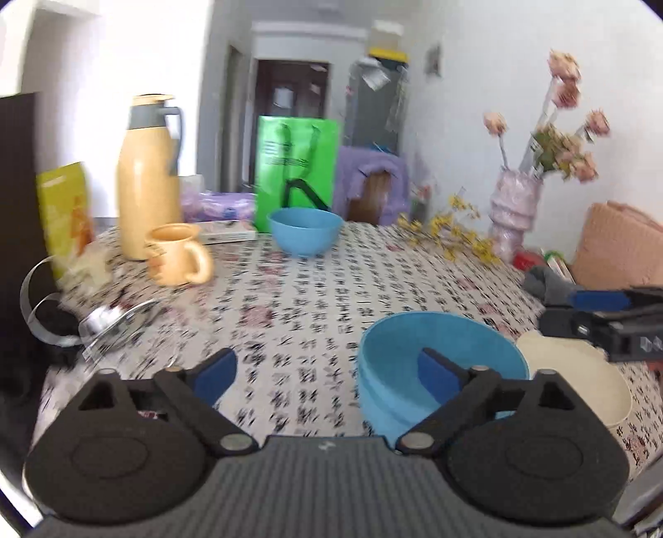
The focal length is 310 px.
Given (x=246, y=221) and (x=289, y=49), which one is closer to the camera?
(x=246, y=221)

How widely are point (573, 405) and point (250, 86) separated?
5.13 m

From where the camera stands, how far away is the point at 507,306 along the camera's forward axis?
0.50 meters

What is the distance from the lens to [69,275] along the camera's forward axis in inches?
14.82

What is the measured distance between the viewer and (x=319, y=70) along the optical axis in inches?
156.52

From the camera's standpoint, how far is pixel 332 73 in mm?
3976

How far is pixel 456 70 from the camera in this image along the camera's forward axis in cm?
161.0

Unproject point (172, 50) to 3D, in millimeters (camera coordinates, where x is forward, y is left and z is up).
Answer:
(1968, 1395, 2026)

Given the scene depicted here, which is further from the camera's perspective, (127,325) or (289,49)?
(289,49)

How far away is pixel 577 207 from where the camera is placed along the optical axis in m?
0.77

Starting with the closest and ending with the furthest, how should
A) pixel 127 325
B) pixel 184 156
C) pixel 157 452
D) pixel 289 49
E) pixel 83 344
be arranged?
1. pixel 157 452
2. pixel 83 344
3. pixel 127 325
4. pixel 184 156
5. pixel 289 49

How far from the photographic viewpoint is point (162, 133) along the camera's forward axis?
44.0cm

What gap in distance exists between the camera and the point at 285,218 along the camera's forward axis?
63.3cm

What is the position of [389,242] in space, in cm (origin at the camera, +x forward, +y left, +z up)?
(72.5, -14.7, 7.9)

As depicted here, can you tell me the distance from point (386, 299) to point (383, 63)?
310.7 cm

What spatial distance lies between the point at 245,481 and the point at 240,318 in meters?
0.36

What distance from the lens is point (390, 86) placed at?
2.65 m

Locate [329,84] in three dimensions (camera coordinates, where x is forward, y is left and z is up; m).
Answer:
(4.056, -0.021, 2.906)

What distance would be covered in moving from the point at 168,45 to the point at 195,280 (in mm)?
2854

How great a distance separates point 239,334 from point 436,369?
11.51 inches

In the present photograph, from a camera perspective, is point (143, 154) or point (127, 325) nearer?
point (127, 325)

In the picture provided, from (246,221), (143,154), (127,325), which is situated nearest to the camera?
(127,325)

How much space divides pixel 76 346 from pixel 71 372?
0.03 meters
